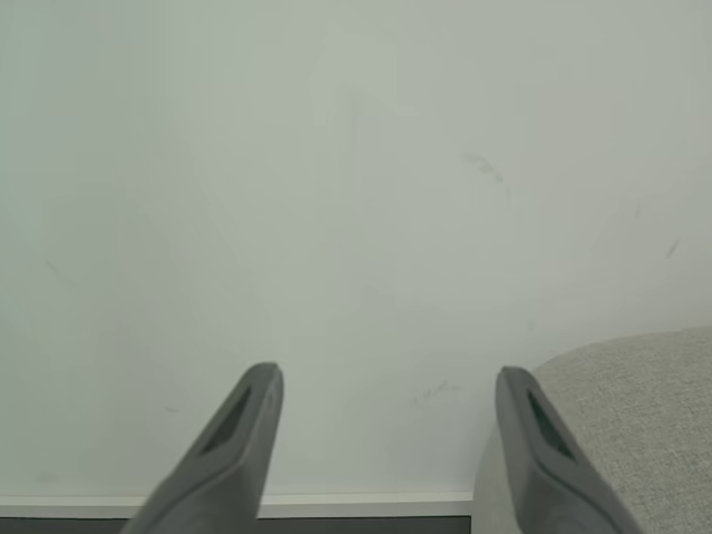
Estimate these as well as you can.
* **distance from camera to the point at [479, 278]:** 0.50 m
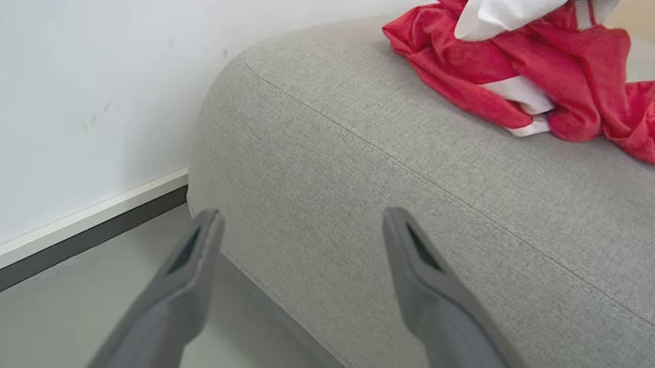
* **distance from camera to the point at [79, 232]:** 0.50 m
